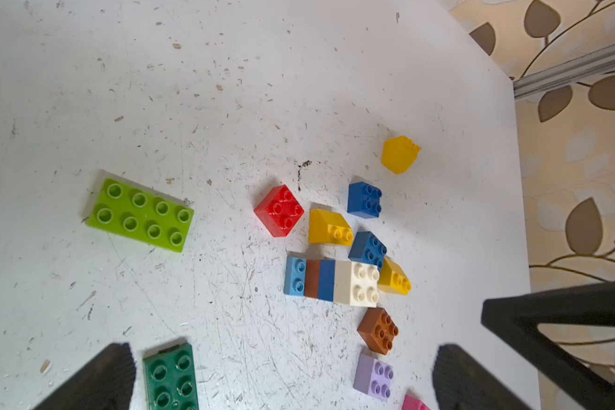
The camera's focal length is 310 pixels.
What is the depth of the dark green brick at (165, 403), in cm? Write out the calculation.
Real size ≈ 3.3 cm
Edges: (147, 405), (198, 401)
Size in the image = sqrt((198 - 147)^2 + (405 - 401)^2) = 51 px
Depth = focal length * real size / size in the image = 310 * 3.3 / 51 = 20.1 cm
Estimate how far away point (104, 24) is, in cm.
22.9
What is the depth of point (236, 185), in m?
0.272
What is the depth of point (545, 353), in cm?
17.1
